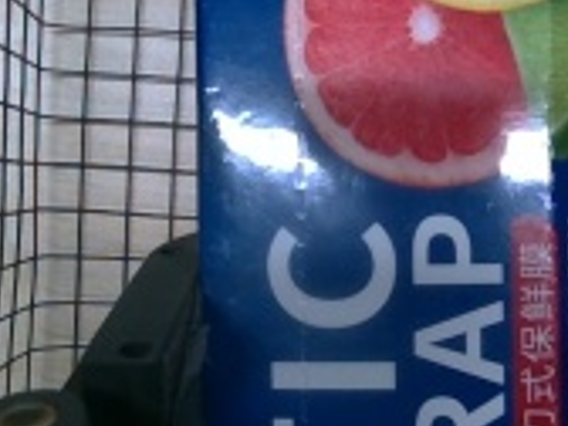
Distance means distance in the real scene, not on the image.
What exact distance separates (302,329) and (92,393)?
23 mm

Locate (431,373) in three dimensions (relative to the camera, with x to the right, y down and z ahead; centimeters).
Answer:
(1.6, 1.8, 7.9)

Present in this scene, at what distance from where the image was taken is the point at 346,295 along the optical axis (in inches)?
3.19

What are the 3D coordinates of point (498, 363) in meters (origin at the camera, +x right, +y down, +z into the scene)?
(0.024, 0.017, 0.079)

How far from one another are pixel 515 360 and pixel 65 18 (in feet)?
0.565

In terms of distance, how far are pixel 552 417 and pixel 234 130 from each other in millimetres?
48

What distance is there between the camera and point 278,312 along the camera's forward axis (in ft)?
0.269

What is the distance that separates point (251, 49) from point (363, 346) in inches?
1.41

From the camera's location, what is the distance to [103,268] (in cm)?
21.4

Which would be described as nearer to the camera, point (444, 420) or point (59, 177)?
point (444, 420)

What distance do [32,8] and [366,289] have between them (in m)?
0.165

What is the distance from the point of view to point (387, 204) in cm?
8.2

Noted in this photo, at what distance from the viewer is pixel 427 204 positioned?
0.081 metres

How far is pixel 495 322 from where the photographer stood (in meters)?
0.079

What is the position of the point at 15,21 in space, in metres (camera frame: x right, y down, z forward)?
(-0.074, -0.053, 0.210)

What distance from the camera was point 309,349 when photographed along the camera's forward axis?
81mm

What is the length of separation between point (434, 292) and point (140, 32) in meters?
0.155

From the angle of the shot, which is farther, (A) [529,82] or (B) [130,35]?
(B) [130,35]

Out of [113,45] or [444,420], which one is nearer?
[444,420]

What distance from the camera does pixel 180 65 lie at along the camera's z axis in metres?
0.212

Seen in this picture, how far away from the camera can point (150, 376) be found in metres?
0.070
